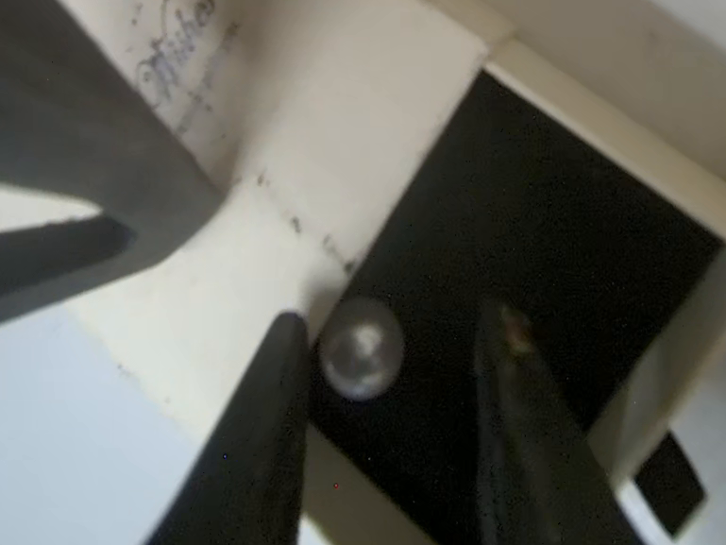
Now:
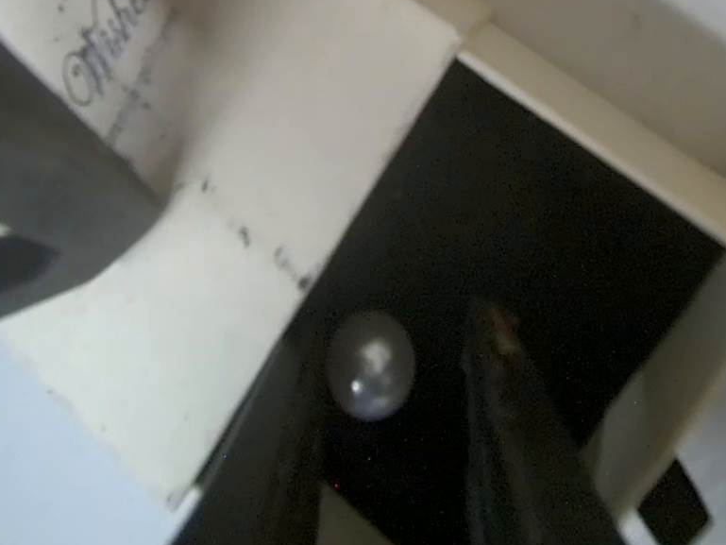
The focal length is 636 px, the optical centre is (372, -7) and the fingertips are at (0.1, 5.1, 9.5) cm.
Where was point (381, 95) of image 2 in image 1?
[416, 100]
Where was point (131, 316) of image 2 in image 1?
[194, 297]
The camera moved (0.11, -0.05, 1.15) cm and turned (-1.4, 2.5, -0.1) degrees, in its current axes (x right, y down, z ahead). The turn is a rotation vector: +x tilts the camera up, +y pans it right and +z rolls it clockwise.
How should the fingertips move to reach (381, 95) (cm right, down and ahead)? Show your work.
Match in image 1: (416, 100)
Lens distortion: small, but non-square pixels can throw off triangulation
Depth by eye ~ 8.0 cm
Right of the camera = (x - centre x) * depth / focal length = (381 - 372) * 8.0 / 636 = 0.1 cm
Down from the camera = (y - centre y) * depth / focal length = (95 - (-7)) * 8.0 / 636 = 1.3 cm
Offset = (right, down, depth) - fingertips = (0.1, 1.3, 8.0) - (0.1, 5.1, 9.5) = (0.0, -3.8, -1.5) cm
Between the fingers? no
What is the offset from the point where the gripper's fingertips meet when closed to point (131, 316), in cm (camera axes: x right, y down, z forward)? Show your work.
Match in image 1: (194, 297)
Lens distortion: small
Without the rotation = (194, 297) rotated by (1.4, -2.5, 0.1) degrees = (165, 282)
Parallax in x = 165 - 131 = 34 px
Pixels from centre = 165 - 372 = -207 px
Depth = (focal length * move right - pixels from centre * move ahead) / parallax = (636 * 0.11 - (-207) * 1.15) / 34 = (69.96 - (-238.05)) / 34 = 308.01 / 34 = 9.1 cm
Right of the camera ~ -3.4 cm
Down from the camera ~ 4.3 cm
Offset = (right, down, depth) - fingertips = (-3.4, 4.3, 9.1) - (0.1, 5.1, 9.5) = (-3.5, -0.8, -0.4) cm
Between the fingers? maybe
